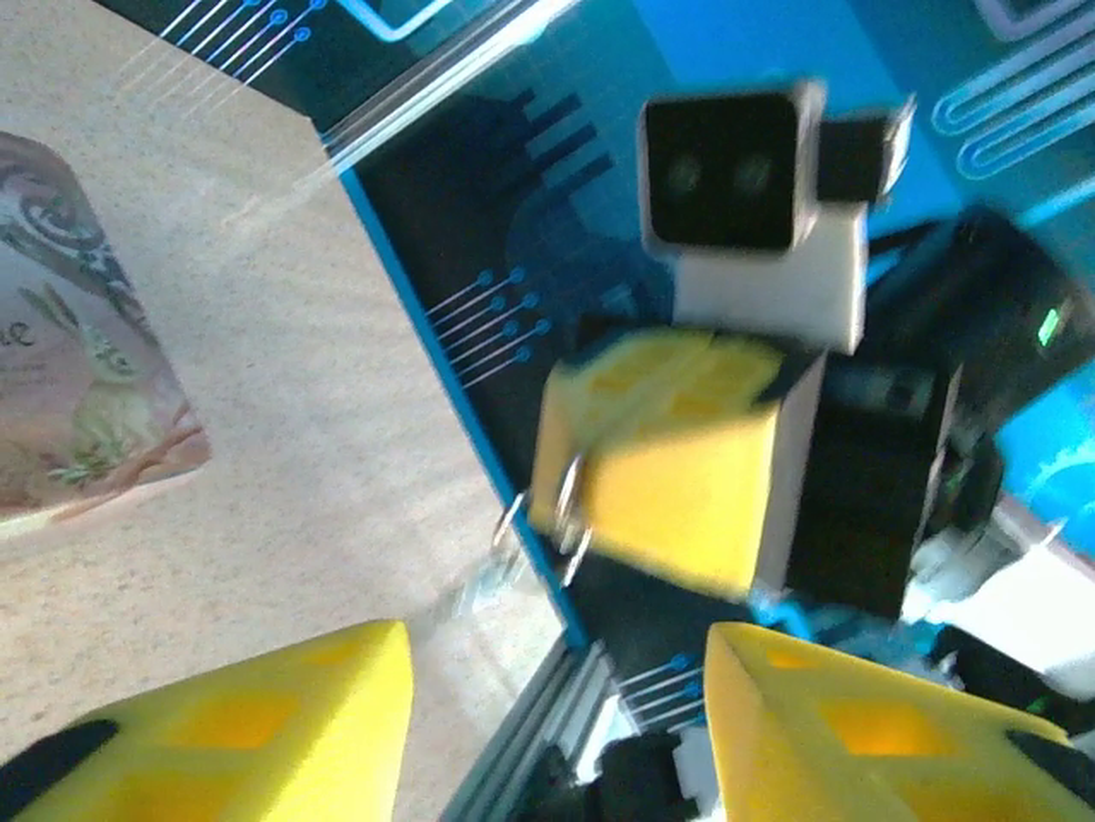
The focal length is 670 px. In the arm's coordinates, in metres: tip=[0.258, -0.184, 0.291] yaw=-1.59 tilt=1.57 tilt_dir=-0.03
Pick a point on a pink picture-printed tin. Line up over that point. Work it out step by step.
Pink picture-printed tin: at (86, 379)
Going straight down, the gripper lands: left of the picture
Gap right in the picture ≈ -0.074 m (as if seen from straight overhead; perspective puts the point's pixel right of the landing spot)
Gap up in the picture ≈ 0.184 m
Picture right, in the arm's axes = (cos(yaw), sin(yaw)) = (cos(-1.59), sin(-1.59)) = (-0.019, -1.000)
Picture up, in the arm's axes = (-sin(yaw), cos(yaw)) = (1.000, -0.019)
Move = gap right × picture right + gap up × picture up = -0.074 × (-0.019, -1.000) + 0.184 × (1.000, -0.019) = (0.185, 0.071) m
New position = tip + move = (0.258, -0.184) + (0.185, 0.071) = (0.443, -0.113) m
Distance to move = √(0.185² + 0.071²) = 0.198 m
Lined up already (within 0.02 m)? 0.198 ≥ 0.02, so no
